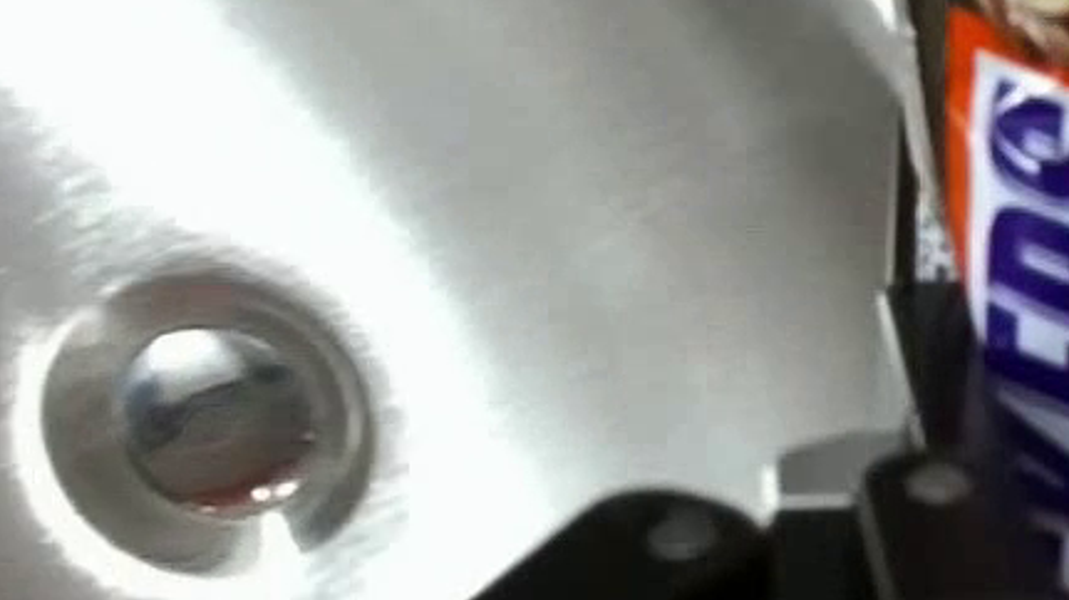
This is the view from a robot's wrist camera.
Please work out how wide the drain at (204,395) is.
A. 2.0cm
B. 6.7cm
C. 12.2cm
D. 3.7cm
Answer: B. 6.7cm
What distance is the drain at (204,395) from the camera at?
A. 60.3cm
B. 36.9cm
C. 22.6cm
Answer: B. 36.9cm
